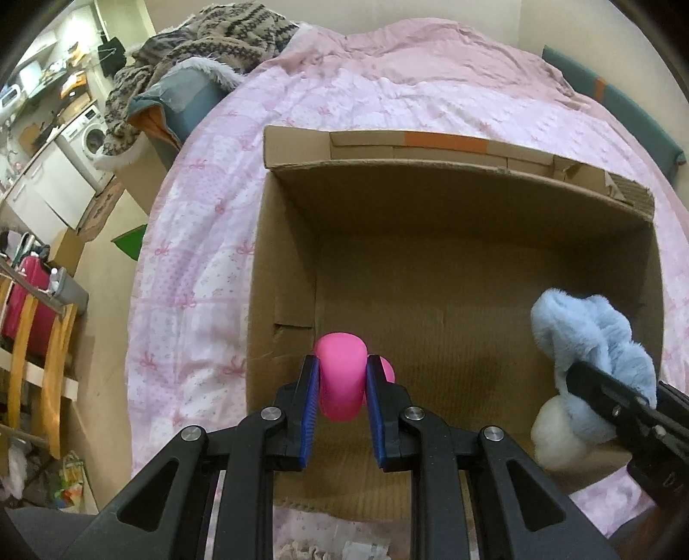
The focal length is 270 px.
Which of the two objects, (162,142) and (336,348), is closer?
(336,348)

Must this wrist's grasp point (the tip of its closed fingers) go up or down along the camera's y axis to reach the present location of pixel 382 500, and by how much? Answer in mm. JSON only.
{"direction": "down", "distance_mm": 81}

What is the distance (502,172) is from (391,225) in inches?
3.88

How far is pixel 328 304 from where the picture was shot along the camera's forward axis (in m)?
0.219

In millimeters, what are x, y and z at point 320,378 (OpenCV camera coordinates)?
(-9, 39, 115)

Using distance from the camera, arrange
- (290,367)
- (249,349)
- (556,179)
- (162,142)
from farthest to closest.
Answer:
(162,142) > (556,179) > (290,367) > (249,349)

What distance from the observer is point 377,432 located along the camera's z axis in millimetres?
75

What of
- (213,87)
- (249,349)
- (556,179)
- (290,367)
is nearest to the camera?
(249,349)

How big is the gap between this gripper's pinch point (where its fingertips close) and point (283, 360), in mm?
43

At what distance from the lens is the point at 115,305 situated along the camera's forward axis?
929 millimetres

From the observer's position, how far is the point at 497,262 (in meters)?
0.199

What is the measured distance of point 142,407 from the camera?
0.221m

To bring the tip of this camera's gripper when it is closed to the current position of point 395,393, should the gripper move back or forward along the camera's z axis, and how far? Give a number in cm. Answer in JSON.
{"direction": "back", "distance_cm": 4.0}

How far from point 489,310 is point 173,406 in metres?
0.326

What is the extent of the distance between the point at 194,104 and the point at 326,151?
31.1 cm

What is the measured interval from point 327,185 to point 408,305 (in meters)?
0.116

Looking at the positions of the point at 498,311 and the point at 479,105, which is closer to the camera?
the point at 498,311

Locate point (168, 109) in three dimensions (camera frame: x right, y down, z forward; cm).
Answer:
(-26.6, -28.2, 26.9)

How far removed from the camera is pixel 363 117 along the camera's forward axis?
42.0 centimetres

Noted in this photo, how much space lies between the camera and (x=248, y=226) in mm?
292

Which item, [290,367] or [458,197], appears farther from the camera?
[290,367]

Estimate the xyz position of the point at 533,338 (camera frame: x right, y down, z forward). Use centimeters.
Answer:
(16.7, 3.9, 18.4)

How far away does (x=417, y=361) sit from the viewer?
0.653ft

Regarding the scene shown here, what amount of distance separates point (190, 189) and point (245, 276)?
0.489 ft

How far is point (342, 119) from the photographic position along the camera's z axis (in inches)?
16.32

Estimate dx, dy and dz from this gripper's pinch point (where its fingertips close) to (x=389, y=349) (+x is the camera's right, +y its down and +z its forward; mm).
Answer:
(38, 10, 74)

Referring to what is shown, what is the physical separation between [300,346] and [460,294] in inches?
5.21
